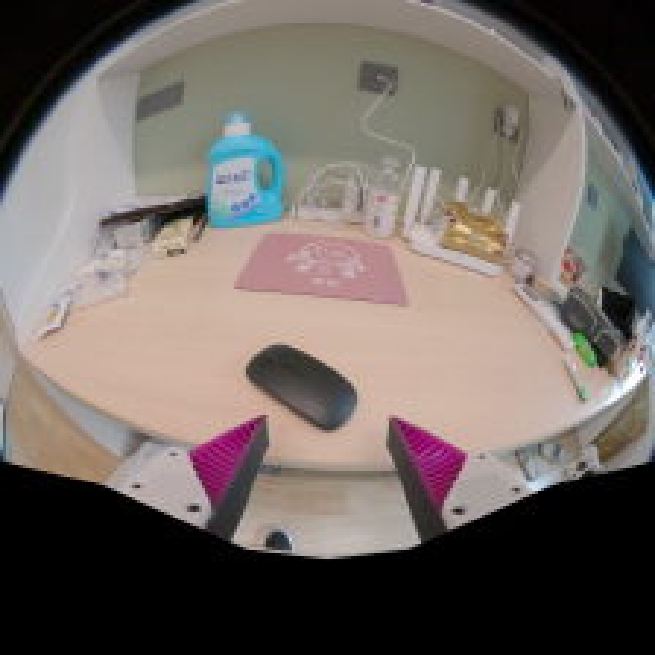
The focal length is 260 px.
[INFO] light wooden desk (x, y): [176, 352]
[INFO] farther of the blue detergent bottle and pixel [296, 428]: blue detergent bottle
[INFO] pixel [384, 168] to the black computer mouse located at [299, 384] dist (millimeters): 448
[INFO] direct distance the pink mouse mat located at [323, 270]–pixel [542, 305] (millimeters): 461
